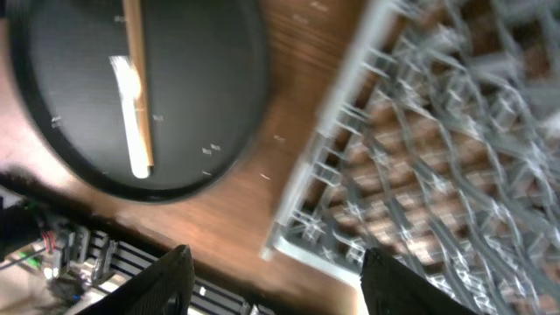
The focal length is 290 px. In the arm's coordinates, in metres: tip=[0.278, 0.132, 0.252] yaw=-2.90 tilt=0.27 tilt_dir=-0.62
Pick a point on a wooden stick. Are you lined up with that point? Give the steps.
Wooden stick: at (133, 18)
Going straight down, the gripper lands at: (311, 157)
Gap right in the picture: about -0.231 m
Gap up in the picture: about 0.144 m
Picture right, in the arm's axes = (cos(yaw), sin(yaw)) = (cos(-2.90), sin(-2.90)) = (-0.971, -0.239)
Picture up, in the arm's axes = (-sin(yaw), cos(yaw)) = (0.239, -0.971)
Move = gap right * picture right + gap up * picture up = -0.231 * (-0.971, -0.239) + 0.144 * (0.239, -0.971) = (0.259, -0.085) m
New position = tip + move = (0.278, 0.132) + (0.259, -0.085) = (0.537, 0.047) m
Distance to move = sqrt(0.259^2 + (-0.085)^2) = 0.273 m
Lined up (within 0.02 m)? 0.273 >= 0.02, so no
